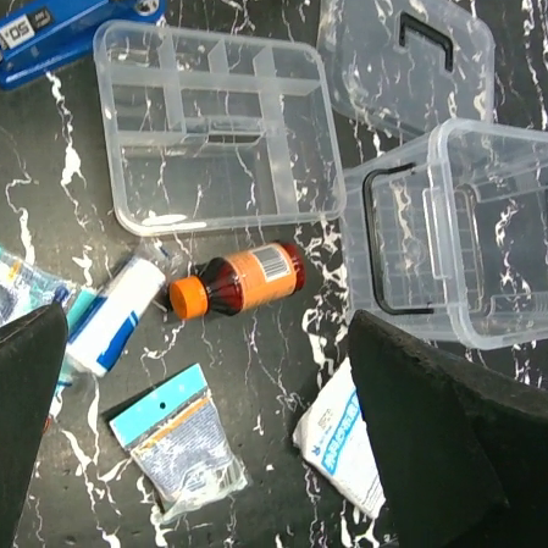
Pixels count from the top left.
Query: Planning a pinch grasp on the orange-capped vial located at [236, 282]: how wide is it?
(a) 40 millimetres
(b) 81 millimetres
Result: a
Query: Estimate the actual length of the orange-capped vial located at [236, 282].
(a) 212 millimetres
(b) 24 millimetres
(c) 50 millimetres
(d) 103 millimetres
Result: d
